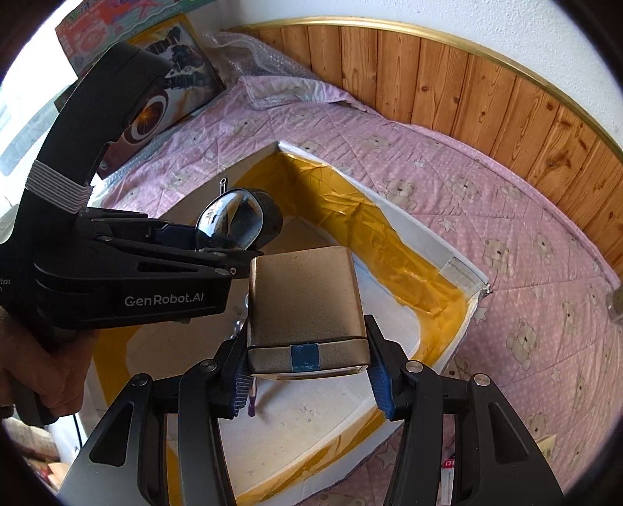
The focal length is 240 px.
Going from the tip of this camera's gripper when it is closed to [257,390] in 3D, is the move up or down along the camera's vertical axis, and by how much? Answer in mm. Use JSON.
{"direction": "down", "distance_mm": 98}

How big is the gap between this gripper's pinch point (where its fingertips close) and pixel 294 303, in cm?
4.2

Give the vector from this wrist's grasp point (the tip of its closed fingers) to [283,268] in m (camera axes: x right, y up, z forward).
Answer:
(-0.012, 0.032, -0.029)

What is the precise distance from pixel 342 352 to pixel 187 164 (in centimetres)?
48.6

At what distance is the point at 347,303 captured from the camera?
8.9 centimetres

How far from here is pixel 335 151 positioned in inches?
15.37

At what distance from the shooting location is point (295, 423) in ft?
0.638

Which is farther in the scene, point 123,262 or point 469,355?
point 469,355

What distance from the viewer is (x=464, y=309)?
0.481 ft

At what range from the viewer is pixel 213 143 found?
440 mm

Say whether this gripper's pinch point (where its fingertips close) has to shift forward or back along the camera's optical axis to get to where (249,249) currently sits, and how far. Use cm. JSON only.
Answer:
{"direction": "forward", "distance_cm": 2.9}

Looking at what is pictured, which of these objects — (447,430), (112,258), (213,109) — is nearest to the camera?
(112,258)

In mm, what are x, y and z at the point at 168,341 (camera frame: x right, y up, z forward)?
(-172, -102, 246)

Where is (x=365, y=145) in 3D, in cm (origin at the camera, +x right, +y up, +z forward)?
(10.2, 20.4, 39.3)

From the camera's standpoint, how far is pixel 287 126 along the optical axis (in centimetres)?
45.0

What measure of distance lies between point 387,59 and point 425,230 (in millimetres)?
434

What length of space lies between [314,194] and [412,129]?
349 millimetres

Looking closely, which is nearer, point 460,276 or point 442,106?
point 460,276

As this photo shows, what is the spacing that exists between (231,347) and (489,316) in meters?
0.287

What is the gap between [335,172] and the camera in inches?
7.42

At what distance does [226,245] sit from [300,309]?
9.6 centimetres

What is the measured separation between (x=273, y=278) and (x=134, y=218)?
115 mm

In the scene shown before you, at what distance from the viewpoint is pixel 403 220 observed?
16.3cm

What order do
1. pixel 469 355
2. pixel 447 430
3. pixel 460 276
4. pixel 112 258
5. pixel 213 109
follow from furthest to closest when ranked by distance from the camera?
1. pixel 213 109
2. pixel 469 355
3. pixel 447 430
4. pixel 460 276
5. pixel 112 258

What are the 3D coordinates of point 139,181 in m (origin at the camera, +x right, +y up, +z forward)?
(-0.375, 0.171, 0.417)

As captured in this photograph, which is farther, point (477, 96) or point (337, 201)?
point (477, 96)

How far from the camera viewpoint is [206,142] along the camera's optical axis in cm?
44.3
